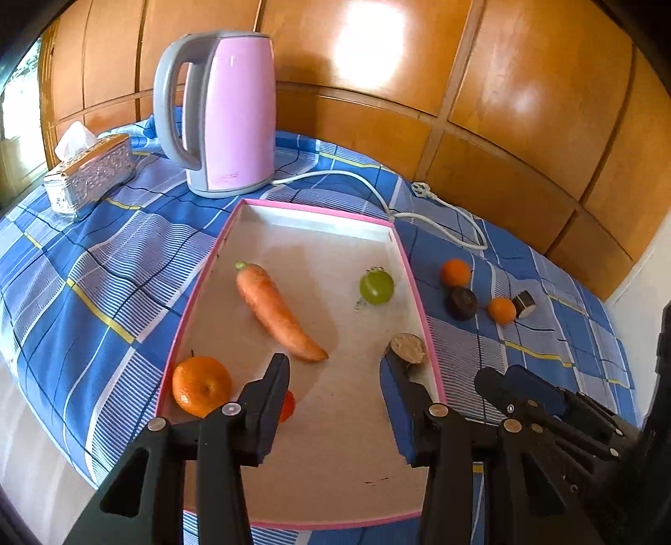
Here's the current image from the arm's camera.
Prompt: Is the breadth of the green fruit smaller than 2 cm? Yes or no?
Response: no

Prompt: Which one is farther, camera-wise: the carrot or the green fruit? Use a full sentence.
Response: Comparing the green fruit and the carrot, the more distant object is the green fruit.

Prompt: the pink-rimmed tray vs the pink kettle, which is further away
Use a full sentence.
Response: Of the pink-rimmed tray and the pink kettle, the one farther from the camera is the pink kettle.

